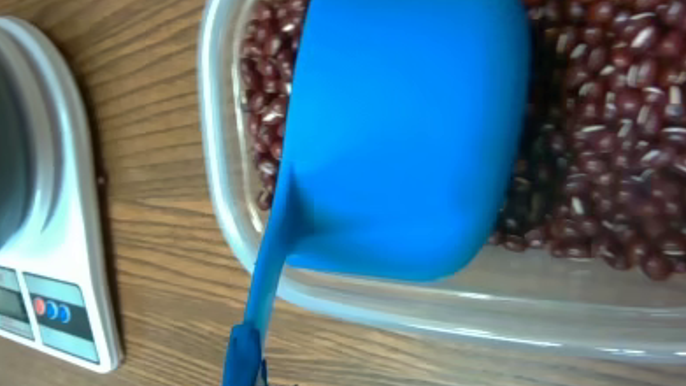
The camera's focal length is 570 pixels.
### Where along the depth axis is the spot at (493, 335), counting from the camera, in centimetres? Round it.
15 cm

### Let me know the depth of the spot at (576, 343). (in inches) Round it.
5 in

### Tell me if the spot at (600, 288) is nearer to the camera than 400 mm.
yes

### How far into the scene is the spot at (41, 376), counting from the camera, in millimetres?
395 mm

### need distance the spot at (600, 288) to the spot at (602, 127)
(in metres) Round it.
0.04 m

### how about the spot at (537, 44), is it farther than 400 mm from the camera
no

